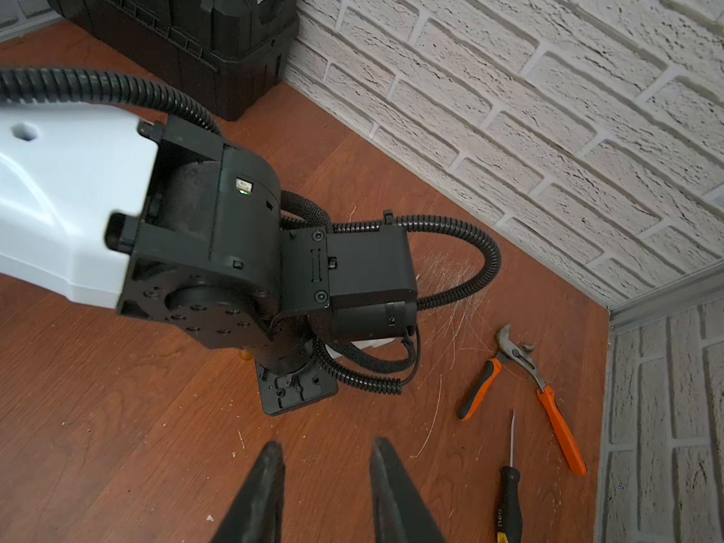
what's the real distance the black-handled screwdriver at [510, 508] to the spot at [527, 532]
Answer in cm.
roughly 5.2 cm

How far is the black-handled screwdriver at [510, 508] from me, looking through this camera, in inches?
16.2 in or so.

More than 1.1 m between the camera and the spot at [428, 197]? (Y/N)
N

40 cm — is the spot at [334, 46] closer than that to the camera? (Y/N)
N

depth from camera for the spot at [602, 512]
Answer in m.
I'd say 0.506 m.

